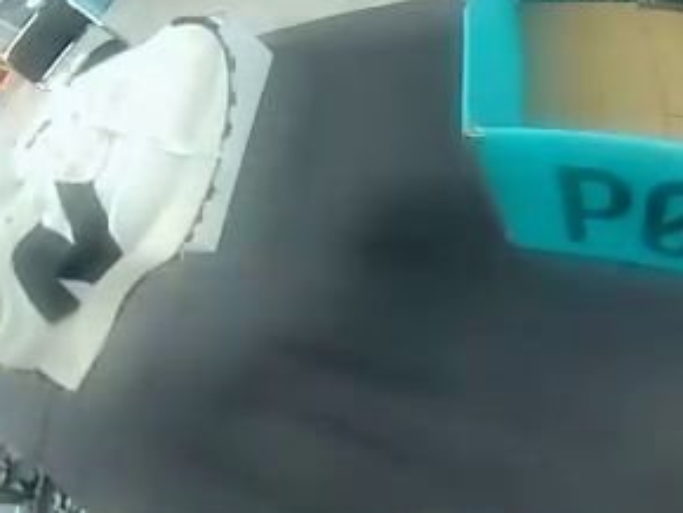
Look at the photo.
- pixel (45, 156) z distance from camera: 0.254 metres
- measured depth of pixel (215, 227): 0.553 metres
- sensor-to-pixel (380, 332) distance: 0.426 metres
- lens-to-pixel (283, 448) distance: 0.427 metres
